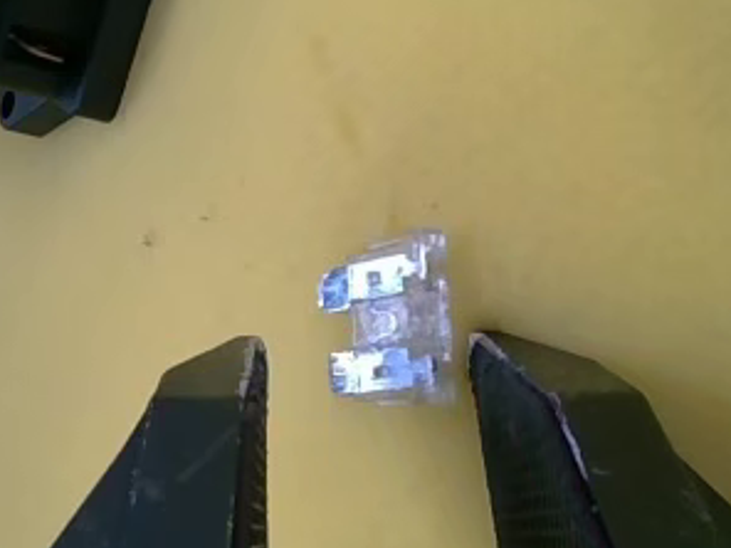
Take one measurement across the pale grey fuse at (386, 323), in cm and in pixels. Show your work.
Real size ~ 1.7 cm
Edge pixels: (380, 245), (393, 397)
Size in the image = sqrt((393 - 380)**2 + (397 - 245)**2) = 153 px
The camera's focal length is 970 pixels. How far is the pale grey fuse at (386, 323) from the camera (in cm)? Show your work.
Distance = focal length * real size / size in the image = 970 * 1.7 / 153 = 10.8 cm
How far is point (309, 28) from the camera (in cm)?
12.4
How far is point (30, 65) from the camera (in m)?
0.156
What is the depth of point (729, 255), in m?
0.080
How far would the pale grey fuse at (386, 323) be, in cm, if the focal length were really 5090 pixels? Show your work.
Distance = focal length * real size / size in the image = 5090 * 1.7 / 153 = 56.6 cm
